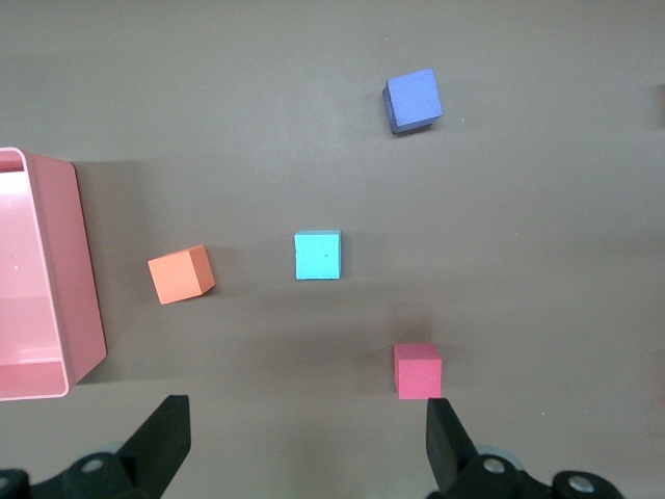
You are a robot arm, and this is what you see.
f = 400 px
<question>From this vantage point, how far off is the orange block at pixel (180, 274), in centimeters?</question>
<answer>Roughly 53.8 cm.</answer>
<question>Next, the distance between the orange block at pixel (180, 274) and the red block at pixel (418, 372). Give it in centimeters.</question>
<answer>Roughly 34.9 cm.</answer>
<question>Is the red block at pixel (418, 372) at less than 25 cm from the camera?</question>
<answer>No.</answer>
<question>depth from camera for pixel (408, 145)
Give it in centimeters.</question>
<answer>Roughly 56.4 cm.</answer>
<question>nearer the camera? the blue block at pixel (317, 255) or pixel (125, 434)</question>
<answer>The blue block at pixel (317, 255).</answer>
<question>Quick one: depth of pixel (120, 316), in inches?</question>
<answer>Roughly 24.1 in.</answer>
